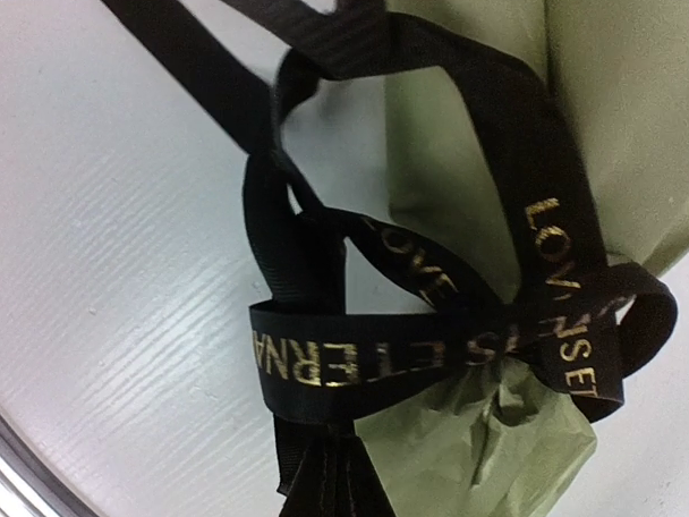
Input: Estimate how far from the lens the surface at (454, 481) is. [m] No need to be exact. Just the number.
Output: 0.15
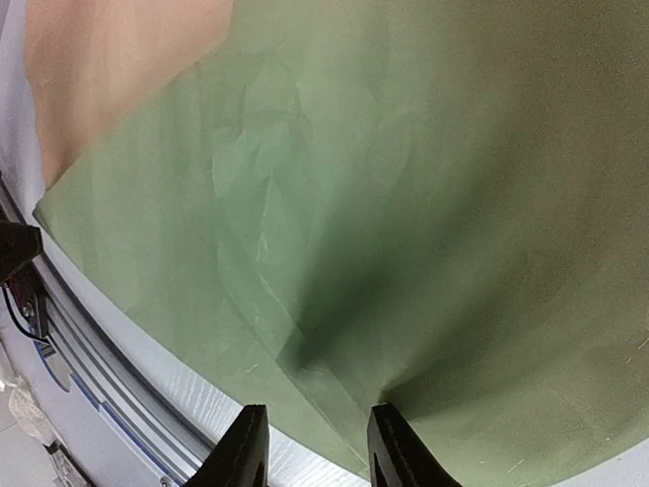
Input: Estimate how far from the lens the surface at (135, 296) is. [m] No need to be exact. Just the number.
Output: 0.18
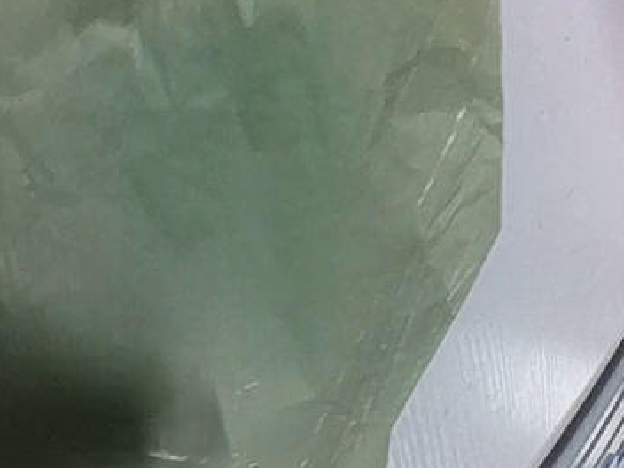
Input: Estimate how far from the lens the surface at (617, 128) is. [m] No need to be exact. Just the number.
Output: 0.32
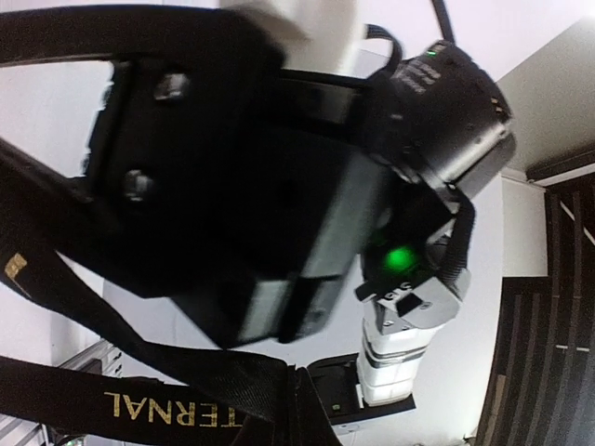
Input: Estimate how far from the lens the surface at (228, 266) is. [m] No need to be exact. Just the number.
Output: 0.06
